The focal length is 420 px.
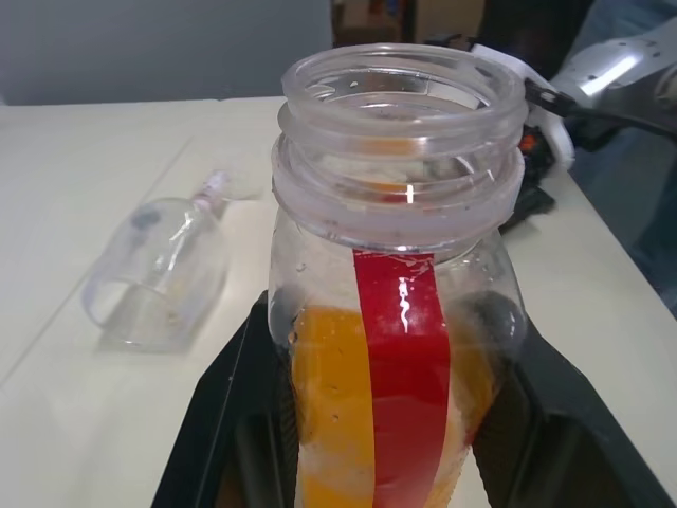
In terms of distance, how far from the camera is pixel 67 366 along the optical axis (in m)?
0.238

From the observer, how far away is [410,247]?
0.062m

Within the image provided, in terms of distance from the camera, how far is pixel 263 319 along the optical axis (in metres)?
0.074

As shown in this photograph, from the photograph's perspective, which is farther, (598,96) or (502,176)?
(598,96)

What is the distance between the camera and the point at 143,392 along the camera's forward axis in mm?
221

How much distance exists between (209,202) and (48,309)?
0.132 m

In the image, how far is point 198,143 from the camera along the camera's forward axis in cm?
45.1

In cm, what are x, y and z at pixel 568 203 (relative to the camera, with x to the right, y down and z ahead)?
(17.5, -4.0, 31.7)

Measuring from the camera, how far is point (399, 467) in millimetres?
67

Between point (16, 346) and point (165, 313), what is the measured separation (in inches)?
3.65

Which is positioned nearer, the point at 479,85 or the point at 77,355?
the point at 479,85

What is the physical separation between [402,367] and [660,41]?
14.42 inches

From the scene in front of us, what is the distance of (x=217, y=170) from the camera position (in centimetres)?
36.7

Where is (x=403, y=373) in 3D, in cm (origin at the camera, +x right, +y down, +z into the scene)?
(0.9, 1.6, 5.8)

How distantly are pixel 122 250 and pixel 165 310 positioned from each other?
44 mm

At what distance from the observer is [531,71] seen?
27.0 centimetres

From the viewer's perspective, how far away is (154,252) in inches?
9.88

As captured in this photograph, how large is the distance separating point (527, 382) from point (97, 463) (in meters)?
0.207

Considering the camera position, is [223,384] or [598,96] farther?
[598,96]

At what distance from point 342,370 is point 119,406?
20.2cm

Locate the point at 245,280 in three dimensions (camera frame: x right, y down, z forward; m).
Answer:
(-0.063, 0.016, 0.282)
